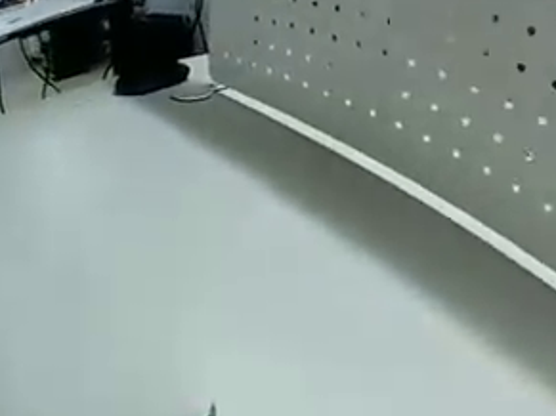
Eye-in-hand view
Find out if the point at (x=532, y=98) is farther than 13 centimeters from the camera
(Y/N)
Y
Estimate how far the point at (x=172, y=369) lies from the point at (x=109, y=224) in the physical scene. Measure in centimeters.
12.6 centimeters
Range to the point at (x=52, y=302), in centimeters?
19.9 centimeters
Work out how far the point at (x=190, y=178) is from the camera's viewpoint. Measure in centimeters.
30.8 centimeters
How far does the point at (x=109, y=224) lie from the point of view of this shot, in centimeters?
25.9 centimeters
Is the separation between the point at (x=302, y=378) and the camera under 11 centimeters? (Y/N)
N
